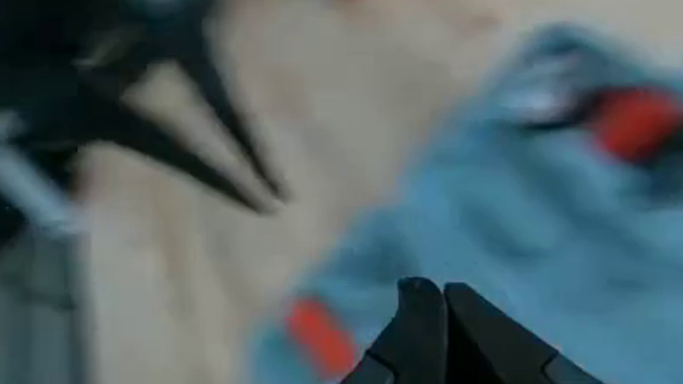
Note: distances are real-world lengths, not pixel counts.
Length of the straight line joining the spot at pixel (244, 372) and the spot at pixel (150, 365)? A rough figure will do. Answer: Somewhere around 10 centimetres.
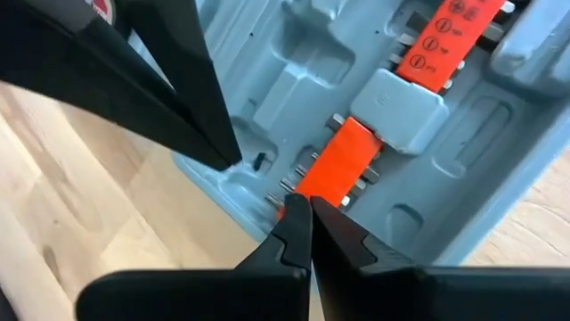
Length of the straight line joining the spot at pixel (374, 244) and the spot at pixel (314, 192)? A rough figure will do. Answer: Somewhere around 5 centimetres.
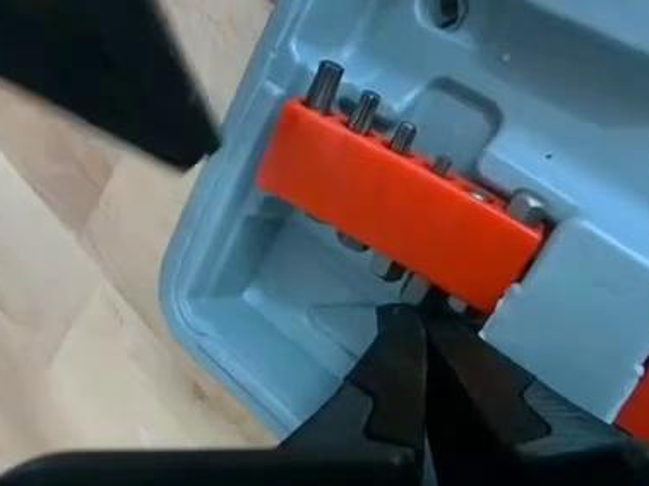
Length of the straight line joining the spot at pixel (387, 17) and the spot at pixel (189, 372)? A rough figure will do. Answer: Somewhere around 10 centimetres.
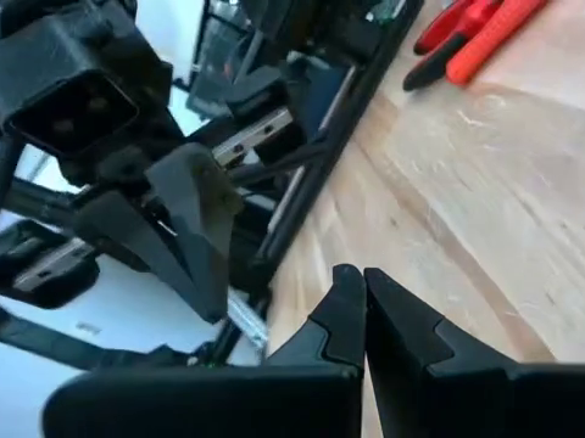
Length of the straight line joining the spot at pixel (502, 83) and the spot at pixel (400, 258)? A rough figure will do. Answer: Somewhere around 13 centimetres.
